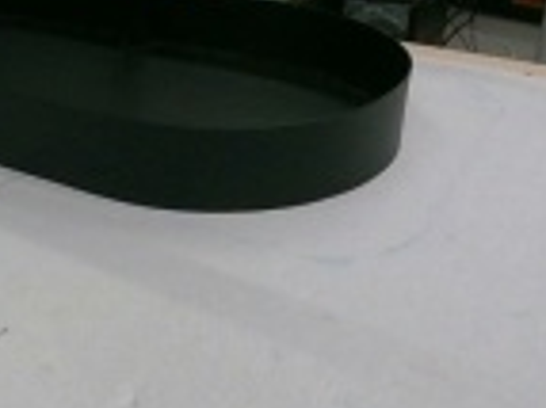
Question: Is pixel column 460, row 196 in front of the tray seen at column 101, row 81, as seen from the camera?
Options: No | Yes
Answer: Yes

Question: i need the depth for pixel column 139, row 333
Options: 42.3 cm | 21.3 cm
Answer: 21.3 cm

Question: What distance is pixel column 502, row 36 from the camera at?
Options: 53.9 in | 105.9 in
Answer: 105.9 in

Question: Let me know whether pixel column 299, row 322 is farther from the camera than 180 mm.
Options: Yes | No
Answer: Yes

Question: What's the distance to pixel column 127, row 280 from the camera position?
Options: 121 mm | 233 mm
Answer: 233 mm

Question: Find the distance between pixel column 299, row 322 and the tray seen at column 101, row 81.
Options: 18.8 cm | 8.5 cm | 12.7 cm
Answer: 18.8 cm

